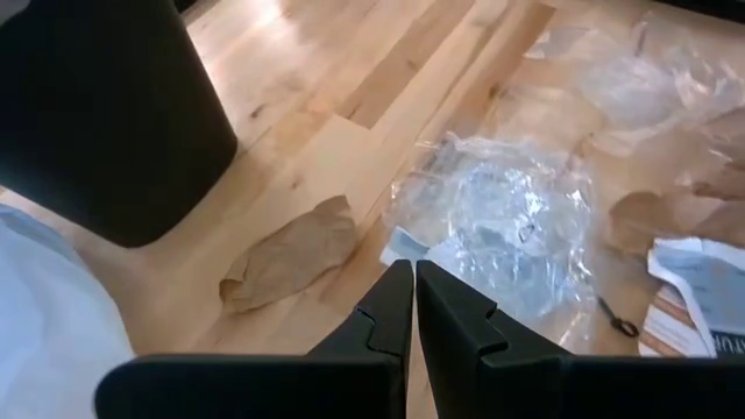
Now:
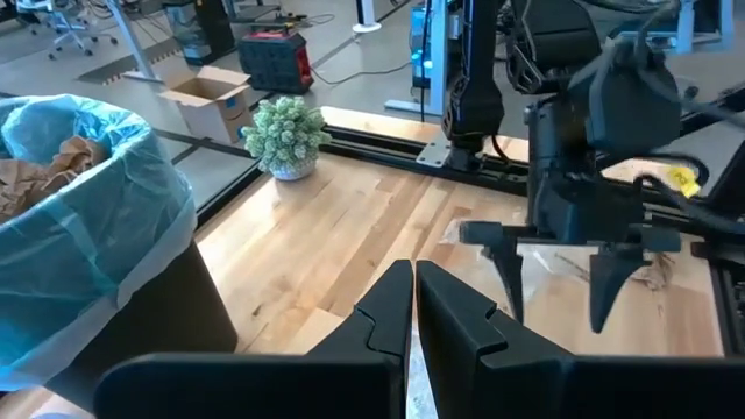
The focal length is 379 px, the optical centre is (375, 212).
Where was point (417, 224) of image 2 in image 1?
[479, 19]
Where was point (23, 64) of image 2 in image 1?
out of view
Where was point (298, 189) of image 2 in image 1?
out of view
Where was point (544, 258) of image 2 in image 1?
[655, 76]
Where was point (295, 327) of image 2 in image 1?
[306, 134]
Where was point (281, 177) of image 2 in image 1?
out of view
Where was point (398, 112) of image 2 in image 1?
out of view
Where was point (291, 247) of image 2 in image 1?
[305, 39]
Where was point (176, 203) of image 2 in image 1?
out of view
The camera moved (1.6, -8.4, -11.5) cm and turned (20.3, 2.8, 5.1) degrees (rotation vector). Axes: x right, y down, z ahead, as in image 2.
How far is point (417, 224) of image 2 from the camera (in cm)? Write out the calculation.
In image 1: (479, 19)
Lens distortion: small
Without the rotation = (479, 19) rotated by (-20.3, -2.8, -5.1) degrees = (439, 162)
Disparity in y = 162 - 224 = -62 px
Pixels from centre = 162 - 212 = -50 px
Depth = (focal length * move down - pixels from centre * move ahead) / disparity = (379 * (-8.4) - (-50) * (-11.5)) / (-62) = (-3183.6 - 575) / (-62) = -3758.6 / (-62) = 60.6 cm
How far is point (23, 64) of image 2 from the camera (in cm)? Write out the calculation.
In image 1: out of view, so can't triangulate
Depth by eye ~ 373.4 cm
